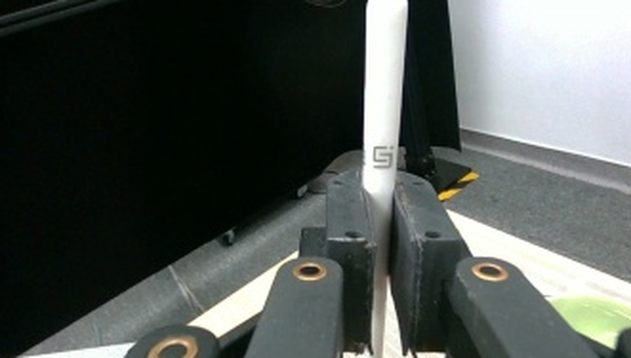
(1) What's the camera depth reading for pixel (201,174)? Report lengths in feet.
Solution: 4.9 feet
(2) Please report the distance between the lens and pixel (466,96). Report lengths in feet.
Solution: 5.9 feet
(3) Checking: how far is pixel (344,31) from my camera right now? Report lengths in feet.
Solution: 5.2 feet
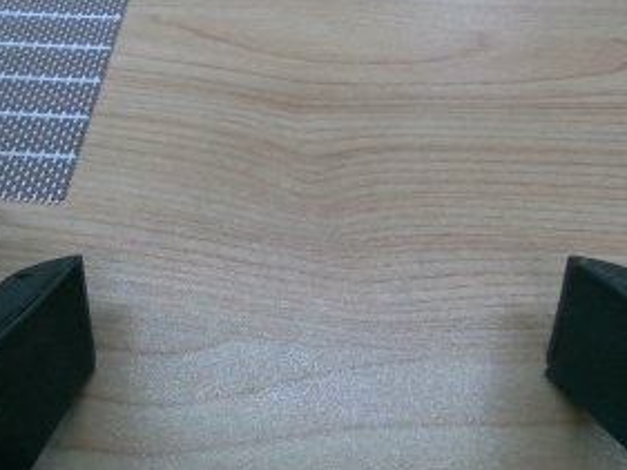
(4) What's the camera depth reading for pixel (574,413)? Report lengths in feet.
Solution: 0.3 feet
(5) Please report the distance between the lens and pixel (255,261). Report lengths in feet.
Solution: 0.4 feet
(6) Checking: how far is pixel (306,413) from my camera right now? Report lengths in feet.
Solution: 0.3 feet
